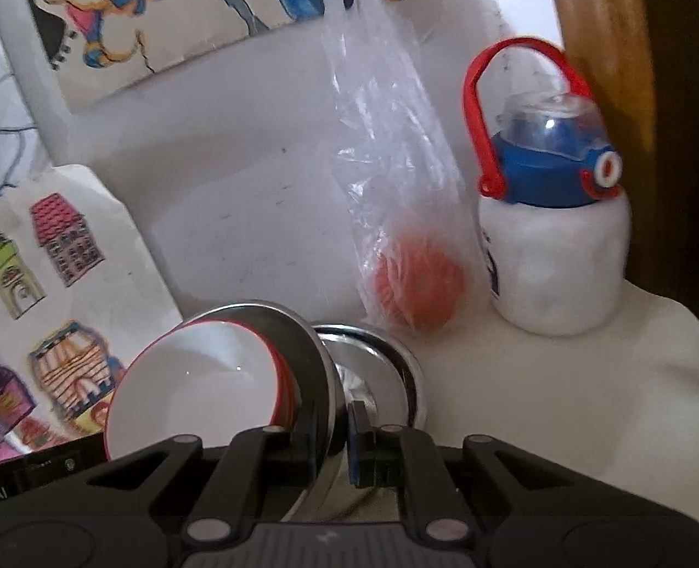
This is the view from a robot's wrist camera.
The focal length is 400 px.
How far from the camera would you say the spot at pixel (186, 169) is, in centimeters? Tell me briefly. The spot at pixel (186, 169) has a depth from the camera of 24.2 centimeters.
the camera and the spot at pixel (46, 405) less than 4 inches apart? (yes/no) No.
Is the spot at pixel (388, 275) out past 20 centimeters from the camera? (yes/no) Yes.
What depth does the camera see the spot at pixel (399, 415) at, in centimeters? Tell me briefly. The range from the camera to the spot at pixel (399, 415) is 22.5 centimeters.
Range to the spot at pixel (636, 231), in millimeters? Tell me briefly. In camera coordinates, the spot at pixel (636, 231) has a depth of 281 millimeters.
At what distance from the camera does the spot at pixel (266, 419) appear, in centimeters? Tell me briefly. The spot at pixel (266, 419) has a depth from the camera of 13.3 centimeters.
